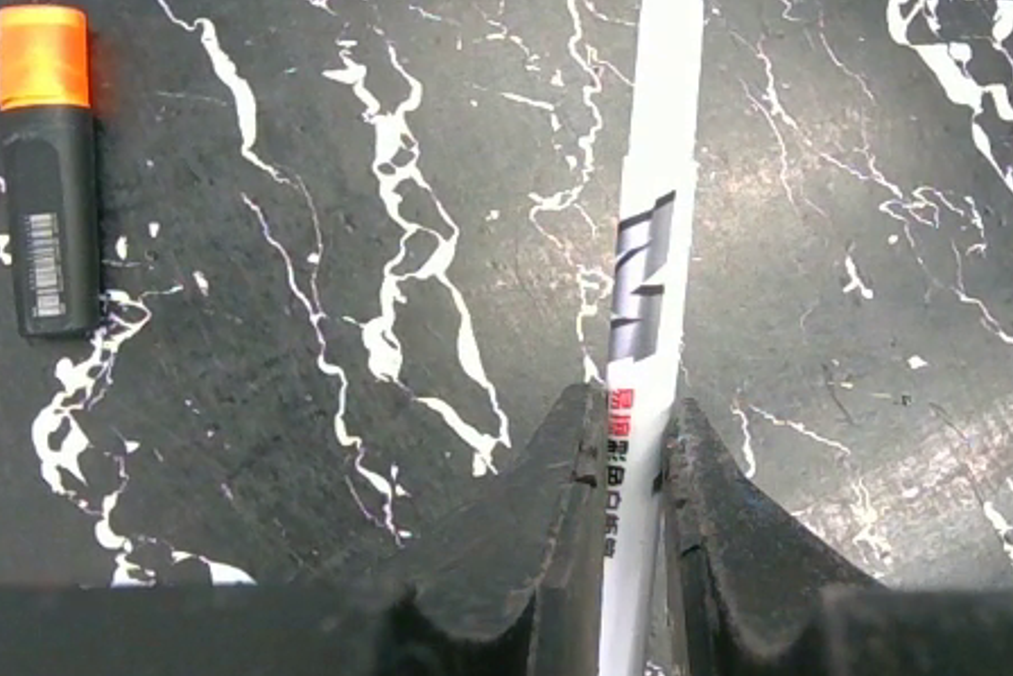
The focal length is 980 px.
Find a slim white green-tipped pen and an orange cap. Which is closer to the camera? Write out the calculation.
Slim white green-tipped pen: at (656, 170), depth ≈ 12.9 cm
Orange cap: at (37, 30), depth ≈ 31.0 cm
Comparison: 12.9 < 31.0
Answer: slim white green-tipped pen
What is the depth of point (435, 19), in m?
0.338
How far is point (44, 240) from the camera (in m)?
0.305
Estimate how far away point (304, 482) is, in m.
0.314
